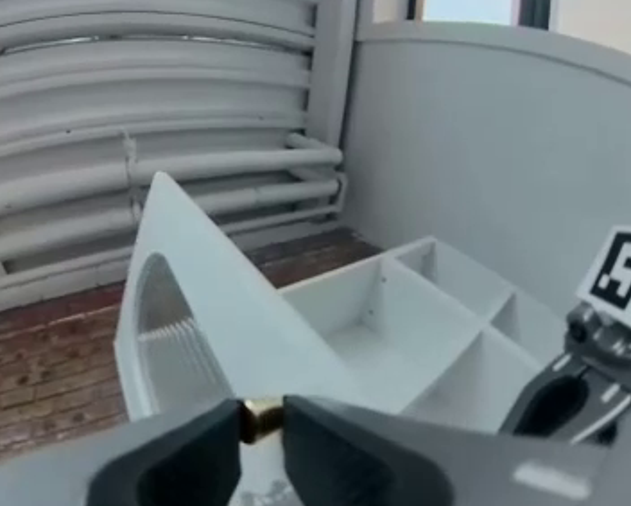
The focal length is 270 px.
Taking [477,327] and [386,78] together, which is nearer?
[477,327]

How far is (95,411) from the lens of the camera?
0.465 meters

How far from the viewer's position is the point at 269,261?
1.202 m

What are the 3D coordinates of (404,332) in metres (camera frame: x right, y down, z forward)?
(0.256, 0.221, 0.759)

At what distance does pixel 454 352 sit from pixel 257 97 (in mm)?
1364

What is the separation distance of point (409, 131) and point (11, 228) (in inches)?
71.42

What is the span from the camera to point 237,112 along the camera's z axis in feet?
4.050

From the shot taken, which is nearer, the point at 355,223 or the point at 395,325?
the point at 395,325

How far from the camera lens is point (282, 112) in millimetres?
1399

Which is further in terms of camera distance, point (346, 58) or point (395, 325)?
point (346, 58)

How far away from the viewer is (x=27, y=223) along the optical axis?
719 millimetres

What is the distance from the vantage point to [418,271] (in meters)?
0.933

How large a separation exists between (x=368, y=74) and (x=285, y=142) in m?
0.576

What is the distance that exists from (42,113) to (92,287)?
0.766 meters

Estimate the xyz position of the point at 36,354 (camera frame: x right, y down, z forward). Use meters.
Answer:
(-0.837, 0.316, 0.514)

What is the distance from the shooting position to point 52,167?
0.778m

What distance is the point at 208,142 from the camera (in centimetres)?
122.5
